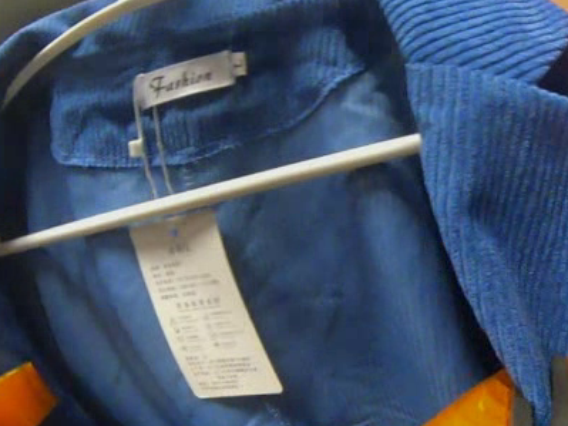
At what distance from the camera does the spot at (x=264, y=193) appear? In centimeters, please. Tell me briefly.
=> 20.1 centimetres from the camera.
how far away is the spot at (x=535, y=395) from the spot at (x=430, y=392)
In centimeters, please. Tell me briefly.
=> About 7.9 centimetres apart.
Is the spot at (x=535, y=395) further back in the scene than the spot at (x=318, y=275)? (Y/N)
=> N
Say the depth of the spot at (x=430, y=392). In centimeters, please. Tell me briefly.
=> Somewhere near 17.7 centimetres.
